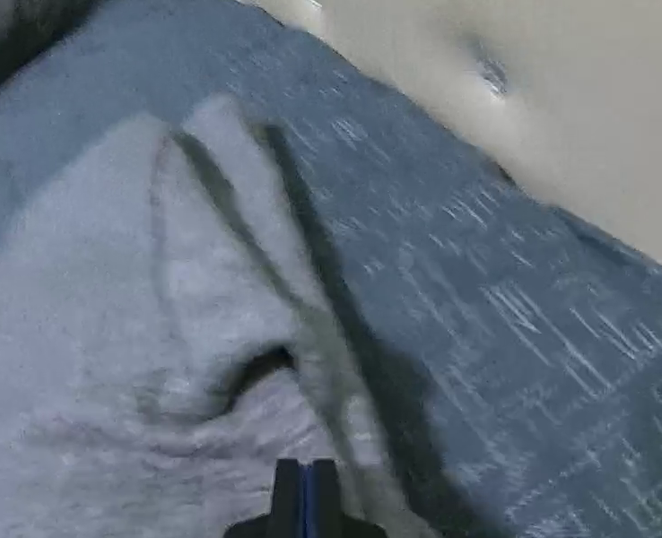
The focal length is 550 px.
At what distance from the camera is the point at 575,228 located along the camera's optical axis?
191 mm

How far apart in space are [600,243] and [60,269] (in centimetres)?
23.4

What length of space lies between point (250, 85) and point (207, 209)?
0.603 feet

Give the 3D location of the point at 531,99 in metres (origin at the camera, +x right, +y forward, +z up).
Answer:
(0.073, 0.186, 0.064)

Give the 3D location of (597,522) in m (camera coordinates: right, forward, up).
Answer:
(0.070, 0.119, -0.063)

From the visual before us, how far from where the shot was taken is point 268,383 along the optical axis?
0.144 meters

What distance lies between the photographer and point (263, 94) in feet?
1.129

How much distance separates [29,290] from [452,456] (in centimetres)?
21.6

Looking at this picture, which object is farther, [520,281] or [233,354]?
[520,281]

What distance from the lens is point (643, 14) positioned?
0.114 meters

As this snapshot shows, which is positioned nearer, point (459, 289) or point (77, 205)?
point (459, 289)

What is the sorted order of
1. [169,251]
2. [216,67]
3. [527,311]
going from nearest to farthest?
[527,311]
[169,251]
[216,67]

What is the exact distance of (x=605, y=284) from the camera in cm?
16.6

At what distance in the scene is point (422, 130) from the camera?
0.265m

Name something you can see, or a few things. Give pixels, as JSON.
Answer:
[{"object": "wrinkled grey garment", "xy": [90, 420]}]

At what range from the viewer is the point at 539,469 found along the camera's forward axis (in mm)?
136

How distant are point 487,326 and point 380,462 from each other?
6.5 cm

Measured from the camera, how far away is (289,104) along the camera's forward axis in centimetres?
32.2
